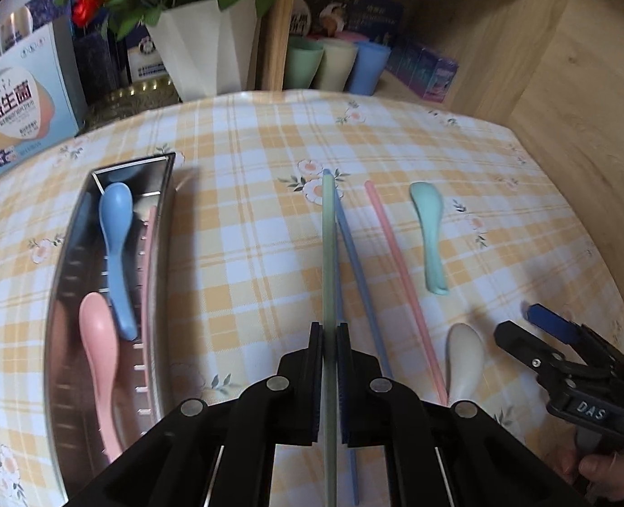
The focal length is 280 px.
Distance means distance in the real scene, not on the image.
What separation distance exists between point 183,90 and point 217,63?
7.5cm

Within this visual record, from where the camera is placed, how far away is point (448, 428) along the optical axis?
60 mm

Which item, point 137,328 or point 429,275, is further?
point 429,275

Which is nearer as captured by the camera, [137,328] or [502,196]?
[137,328]

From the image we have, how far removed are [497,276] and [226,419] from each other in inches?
10.70

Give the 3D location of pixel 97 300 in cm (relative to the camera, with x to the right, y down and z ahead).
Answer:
(-15.0, 3.2, 15.0)

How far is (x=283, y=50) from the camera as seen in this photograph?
291 mm

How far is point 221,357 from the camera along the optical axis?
0.558ft

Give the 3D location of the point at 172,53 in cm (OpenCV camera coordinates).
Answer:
(-18.8, -26.2, 26.2)

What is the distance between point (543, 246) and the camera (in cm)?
28.1

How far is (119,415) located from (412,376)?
0.211 m

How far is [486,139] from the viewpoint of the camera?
42.4 cm

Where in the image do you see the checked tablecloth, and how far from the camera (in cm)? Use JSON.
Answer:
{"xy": [249, 210], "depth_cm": 24.0}

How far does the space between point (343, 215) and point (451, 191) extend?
14.9 cm

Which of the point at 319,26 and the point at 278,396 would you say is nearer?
the point at 278,396

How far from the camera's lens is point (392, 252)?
9.30 inches

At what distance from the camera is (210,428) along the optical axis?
0.208ft

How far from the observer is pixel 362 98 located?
0.392 meters
